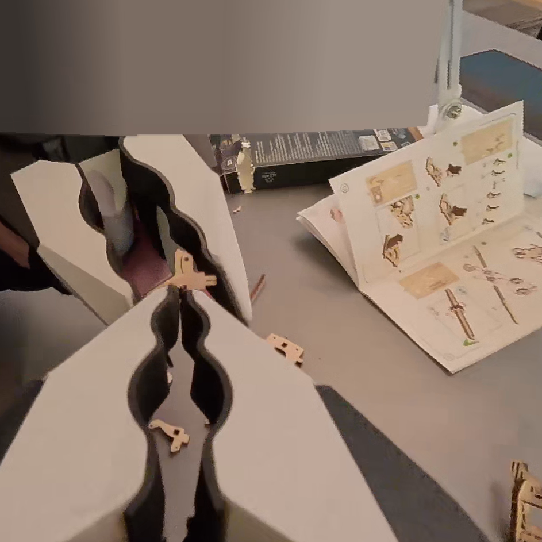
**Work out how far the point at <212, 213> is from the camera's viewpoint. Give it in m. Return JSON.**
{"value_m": 0.172}

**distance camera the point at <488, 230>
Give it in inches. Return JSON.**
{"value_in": 16.7}

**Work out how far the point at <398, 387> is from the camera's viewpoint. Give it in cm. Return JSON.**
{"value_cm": 31.4}

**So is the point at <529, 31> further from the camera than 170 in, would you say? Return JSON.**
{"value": false}

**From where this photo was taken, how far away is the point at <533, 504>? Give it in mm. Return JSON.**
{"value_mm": 243}

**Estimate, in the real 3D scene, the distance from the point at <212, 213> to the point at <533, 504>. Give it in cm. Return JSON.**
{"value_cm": 21.4}

